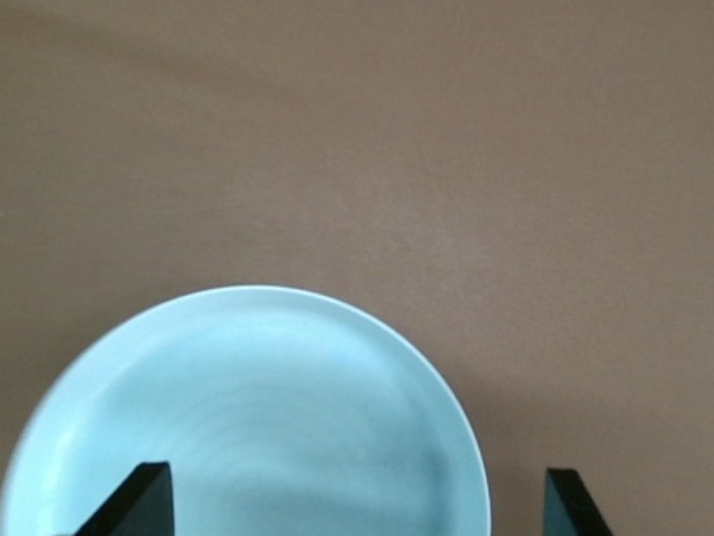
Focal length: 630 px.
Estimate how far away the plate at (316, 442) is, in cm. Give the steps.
Actual size ≈ 18.3 cm
Opposite edges: (10, 464), (481, 464)
Apparent size = 481 - 10 = 471 px
Distance = focal length · actual size / apparent size = 630 · 18.3 / 471 = 24.5 cm
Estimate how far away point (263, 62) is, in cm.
27.7
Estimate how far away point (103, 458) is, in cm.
24.8
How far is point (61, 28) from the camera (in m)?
0.27
